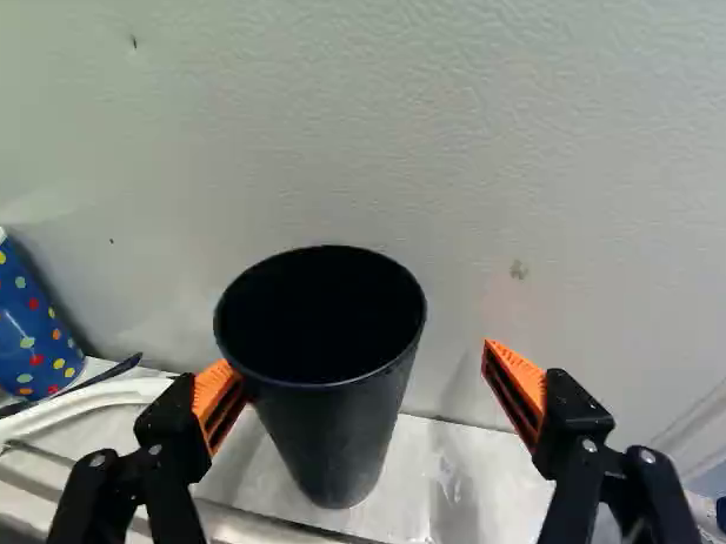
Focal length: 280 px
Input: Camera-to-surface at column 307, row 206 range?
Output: 15.7 centimeters
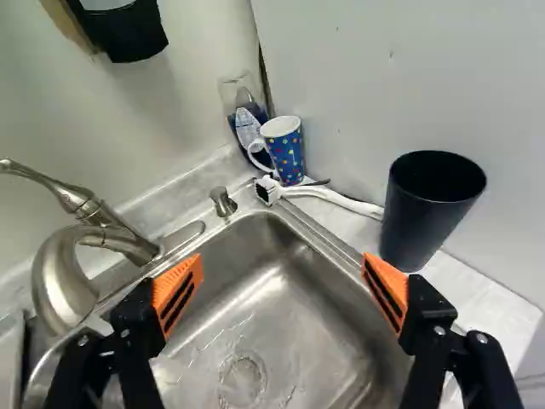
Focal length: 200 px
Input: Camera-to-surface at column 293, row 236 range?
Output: 43.1 centimeters
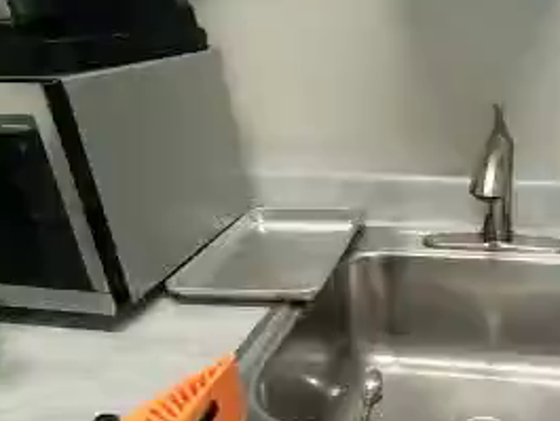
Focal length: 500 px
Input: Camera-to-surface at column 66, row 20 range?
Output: 77.0 centimeters
